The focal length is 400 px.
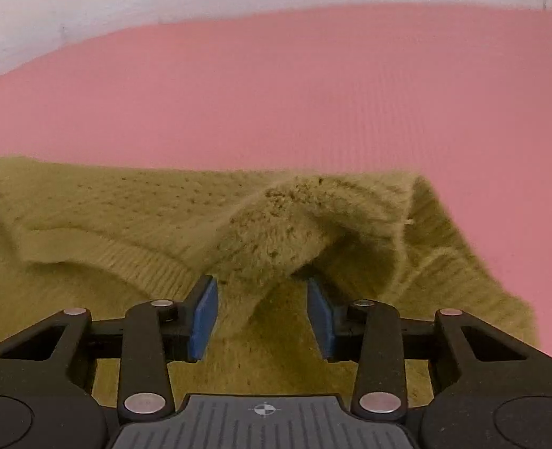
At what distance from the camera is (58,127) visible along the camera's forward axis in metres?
0.410

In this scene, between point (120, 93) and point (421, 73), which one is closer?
point (421, 73)

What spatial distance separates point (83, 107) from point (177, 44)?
14.7 cm

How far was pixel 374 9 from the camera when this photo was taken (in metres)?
0.445

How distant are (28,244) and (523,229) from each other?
0.351 m

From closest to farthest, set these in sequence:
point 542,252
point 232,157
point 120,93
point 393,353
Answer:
point 393,353 < point 542,252 < point 232,157 < point 120,93

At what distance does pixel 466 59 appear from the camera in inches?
13.92

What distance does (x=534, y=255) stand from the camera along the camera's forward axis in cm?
22.1

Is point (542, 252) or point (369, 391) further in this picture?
point (542, 252)

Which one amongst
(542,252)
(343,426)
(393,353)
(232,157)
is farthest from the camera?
(232,157)

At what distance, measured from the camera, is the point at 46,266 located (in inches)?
10.57

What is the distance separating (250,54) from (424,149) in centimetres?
23.3

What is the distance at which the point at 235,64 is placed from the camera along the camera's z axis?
1.355 ft

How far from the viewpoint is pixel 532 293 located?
20.7cm

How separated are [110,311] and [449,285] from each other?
19.2 centimetres

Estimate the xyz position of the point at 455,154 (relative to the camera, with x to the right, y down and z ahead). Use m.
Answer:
(0.138, -0.052, 0.282)

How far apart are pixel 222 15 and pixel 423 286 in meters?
0.472

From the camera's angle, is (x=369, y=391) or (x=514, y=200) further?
(x=514, y=200)

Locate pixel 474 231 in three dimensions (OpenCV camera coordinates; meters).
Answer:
(0.131, 0.006, 0.241)

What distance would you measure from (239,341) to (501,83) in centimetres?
33.1

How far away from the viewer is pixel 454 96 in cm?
32.2

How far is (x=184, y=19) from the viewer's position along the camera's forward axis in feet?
1.657

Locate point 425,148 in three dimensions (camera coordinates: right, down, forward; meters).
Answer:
(0.116, -0.058, 0.291)
